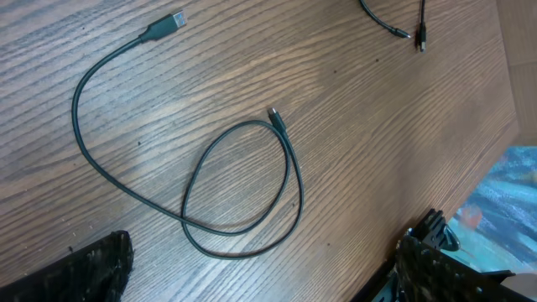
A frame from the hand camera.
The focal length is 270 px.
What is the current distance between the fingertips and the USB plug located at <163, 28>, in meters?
0.24
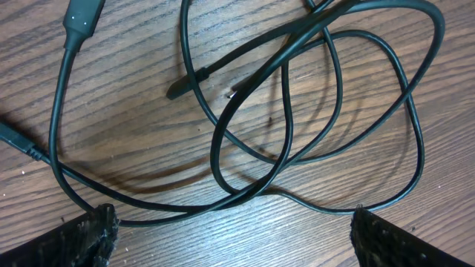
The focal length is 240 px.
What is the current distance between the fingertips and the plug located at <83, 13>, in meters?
0.14
